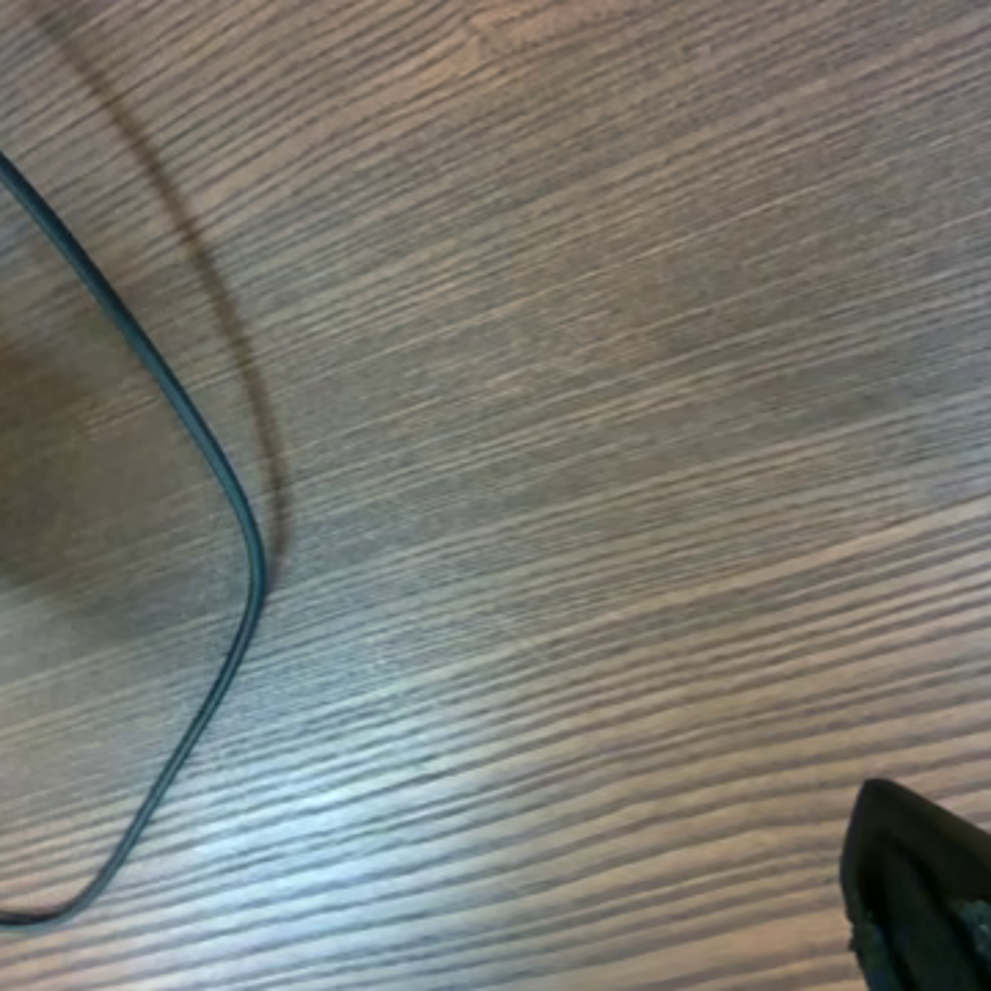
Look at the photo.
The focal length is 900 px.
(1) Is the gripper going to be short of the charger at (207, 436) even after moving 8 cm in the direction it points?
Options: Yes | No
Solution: Yes
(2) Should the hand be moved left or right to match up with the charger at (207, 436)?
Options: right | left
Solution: left
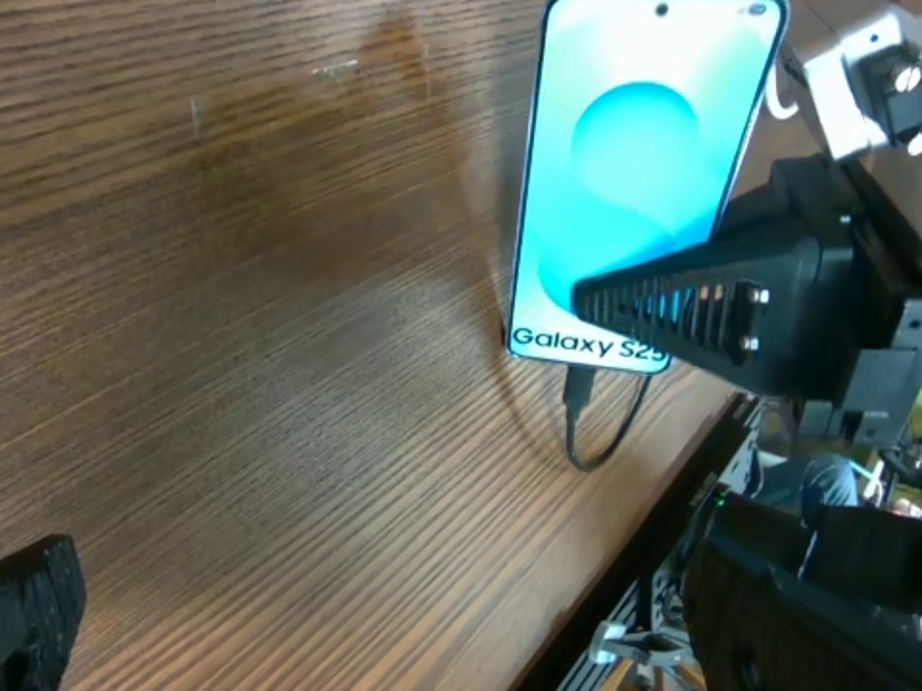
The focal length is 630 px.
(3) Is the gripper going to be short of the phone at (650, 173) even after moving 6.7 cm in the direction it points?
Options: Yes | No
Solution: Yes
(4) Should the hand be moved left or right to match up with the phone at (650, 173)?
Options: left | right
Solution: right
